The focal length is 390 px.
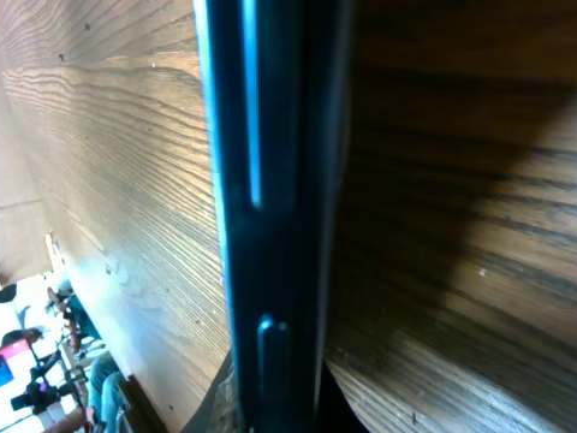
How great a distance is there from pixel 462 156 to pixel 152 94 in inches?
5.57

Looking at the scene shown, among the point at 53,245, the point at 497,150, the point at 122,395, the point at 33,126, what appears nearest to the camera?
the point at 497,150

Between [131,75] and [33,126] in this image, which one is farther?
[33,126]

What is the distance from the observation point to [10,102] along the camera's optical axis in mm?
642

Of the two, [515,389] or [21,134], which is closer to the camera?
[515,389]

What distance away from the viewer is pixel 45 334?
288.3 centimetres

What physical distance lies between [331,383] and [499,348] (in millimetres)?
35

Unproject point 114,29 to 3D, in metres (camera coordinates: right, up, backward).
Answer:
(-0.081, 0.087, -0.180)

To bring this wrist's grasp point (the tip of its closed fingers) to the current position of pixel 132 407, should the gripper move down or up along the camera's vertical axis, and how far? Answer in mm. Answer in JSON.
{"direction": "down", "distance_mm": 186}

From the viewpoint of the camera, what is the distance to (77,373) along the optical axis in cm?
214.8

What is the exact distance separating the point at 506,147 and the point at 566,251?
1.9cm

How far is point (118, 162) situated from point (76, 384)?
230.8 cm

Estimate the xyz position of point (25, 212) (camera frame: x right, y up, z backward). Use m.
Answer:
(-0.493, 0.008, -0.725)

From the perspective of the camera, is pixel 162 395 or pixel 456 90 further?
pixel 162 395

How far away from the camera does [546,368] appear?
2.75 inches

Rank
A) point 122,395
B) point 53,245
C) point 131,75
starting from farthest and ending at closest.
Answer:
point 53,245 → point 122,395 → point 131,75

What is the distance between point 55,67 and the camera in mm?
299

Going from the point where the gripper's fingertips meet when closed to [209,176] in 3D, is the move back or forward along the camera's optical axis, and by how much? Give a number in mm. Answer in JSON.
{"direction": "forward", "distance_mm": 54}

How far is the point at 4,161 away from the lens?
0.69 m

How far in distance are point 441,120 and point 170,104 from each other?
12.0cm

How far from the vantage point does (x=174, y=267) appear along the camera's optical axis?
218 millimetres

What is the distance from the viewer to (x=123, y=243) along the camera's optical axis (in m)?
0.30

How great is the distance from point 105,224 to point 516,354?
1.077 ft

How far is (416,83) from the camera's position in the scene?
72 millimetres

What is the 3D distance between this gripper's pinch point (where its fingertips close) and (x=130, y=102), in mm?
156

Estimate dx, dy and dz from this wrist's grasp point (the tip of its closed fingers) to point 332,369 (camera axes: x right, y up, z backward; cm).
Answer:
(1.4, -1.5, -3.0)

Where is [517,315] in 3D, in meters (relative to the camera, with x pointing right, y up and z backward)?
(0.042, -0.018, -0.071)
